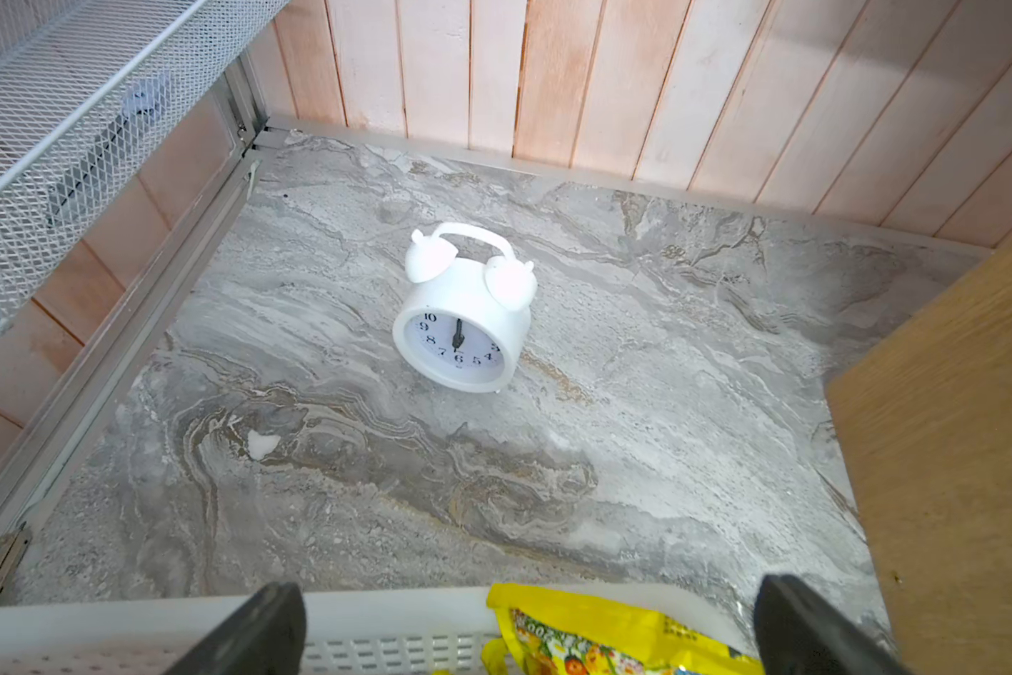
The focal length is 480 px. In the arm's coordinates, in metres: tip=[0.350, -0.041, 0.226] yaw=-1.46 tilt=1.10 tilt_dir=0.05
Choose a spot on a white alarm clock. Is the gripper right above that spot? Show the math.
White alarm clock: pixel (462, 322)
Going straight down, the gripper lands at: (498, 641)
Error right in the image ≈ -0.028 m
Error up in the image ≈ 0.166 m
Image right, in the arm's axes = (cos(yaw), sin(yaw)) = (cos(-1.46), sin(-1.46)) = (0.111, -0.994)
Image up, in the arm's axes = (-sin(yaw), cos(yaw)) = (0.994, 0.111)
Move = error right × image right + error up × image up = -0.028 × (0.111, -0.994) + 0.166 × (0.994, 0.111) = (0.162, 0.046) m
Goal = tip + move = (0.350, -0.041) + (0.162, 0.046) = (0.512, 0.005) m
Length of the move = √(0.162² + 0.046²) = 0.168 m
Lined up (within 0.02 m)? 0.168 ≥ 0.02, so no
